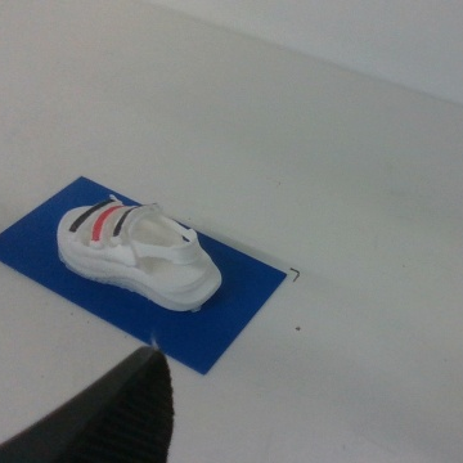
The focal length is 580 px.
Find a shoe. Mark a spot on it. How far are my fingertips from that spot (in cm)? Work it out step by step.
Where the fingertips would meet: at (345, 391), depth ≈ 11.9 cm
Shoe: at (127, 248), depth ≈ 36.8 cm
Forward = object depth - fingertip depth = 36.8 - 11.9 = 24.9 cm
Right of the fingertips ≈ -12.2 cm
Down from the fingertips ≈ -2.3 cm
Straight-line distance = √(forward² + right² + down²) = √(24.9² + (-12.2)² + (-2.3)²) = 27.8 cm
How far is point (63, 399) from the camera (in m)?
0.34
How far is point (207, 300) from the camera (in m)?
0.40
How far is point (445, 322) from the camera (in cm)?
40.0
